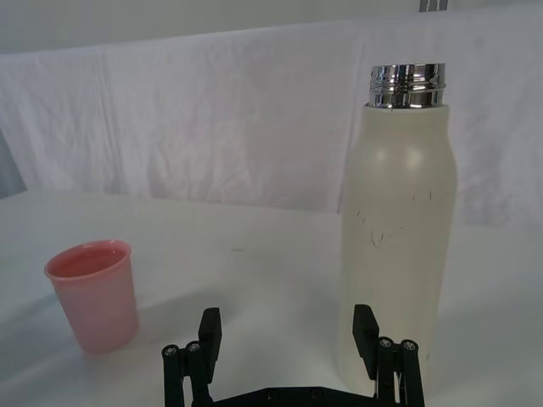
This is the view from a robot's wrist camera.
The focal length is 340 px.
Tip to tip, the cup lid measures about 4 cm.
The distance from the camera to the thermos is 20 cm.
